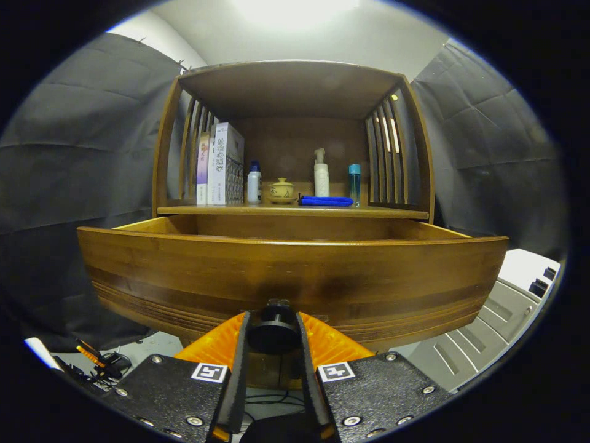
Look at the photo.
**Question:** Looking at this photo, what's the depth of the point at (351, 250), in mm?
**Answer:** 148 millimetres

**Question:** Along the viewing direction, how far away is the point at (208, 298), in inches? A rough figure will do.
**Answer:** 6 inches

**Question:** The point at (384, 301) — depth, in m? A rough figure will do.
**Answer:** 0.16 metres

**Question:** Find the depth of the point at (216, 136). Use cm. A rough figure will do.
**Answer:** 45 centimetres

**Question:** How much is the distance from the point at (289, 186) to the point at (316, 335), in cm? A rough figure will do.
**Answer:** 49 centimetres

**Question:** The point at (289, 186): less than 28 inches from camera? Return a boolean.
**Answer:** true

